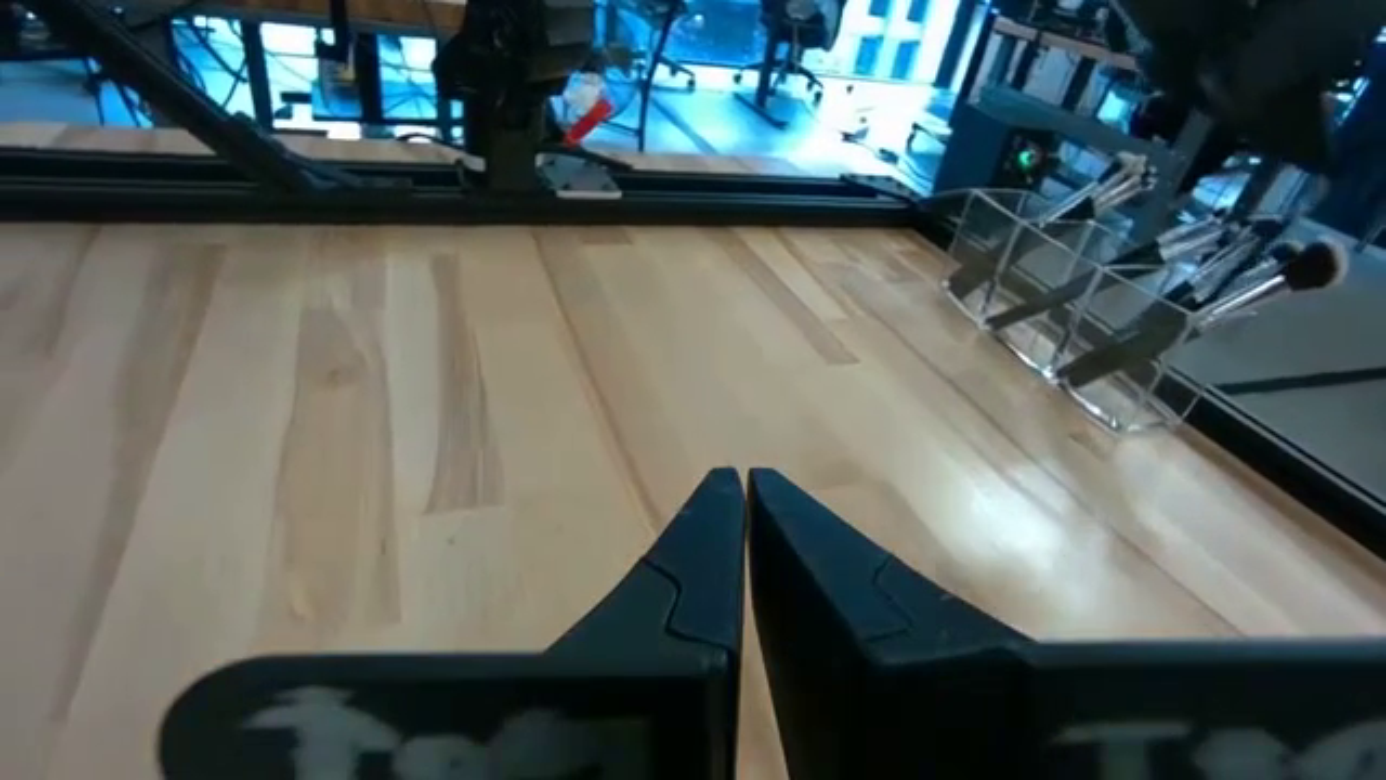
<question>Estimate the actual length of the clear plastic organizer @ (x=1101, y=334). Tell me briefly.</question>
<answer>Roughly 8 in at its longest.</answer>
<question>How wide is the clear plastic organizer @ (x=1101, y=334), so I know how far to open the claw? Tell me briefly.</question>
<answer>Close to 4 in.</answer>
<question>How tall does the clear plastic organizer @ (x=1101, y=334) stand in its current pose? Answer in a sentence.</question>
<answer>It stands 3 in high.</answer>
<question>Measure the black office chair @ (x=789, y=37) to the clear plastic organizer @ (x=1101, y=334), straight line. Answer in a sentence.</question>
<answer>They're about 182 in apart.</answer>
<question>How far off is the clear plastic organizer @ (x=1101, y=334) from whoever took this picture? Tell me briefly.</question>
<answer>Approximately 17 in.</answer>
